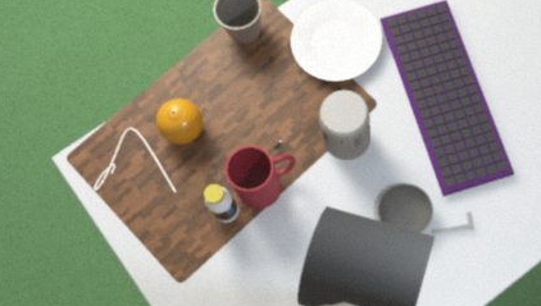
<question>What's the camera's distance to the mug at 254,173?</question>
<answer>1.33 meters</answer>
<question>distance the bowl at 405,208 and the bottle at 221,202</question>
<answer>0.31 meters</answer>
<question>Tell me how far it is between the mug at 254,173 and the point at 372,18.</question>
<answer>0.36 meters</answer>
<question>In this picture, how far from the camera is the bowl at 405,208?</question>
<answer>1.27 meters</answer>
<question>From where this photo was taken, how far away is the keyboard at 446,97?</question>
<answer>1.32 meters</answer>
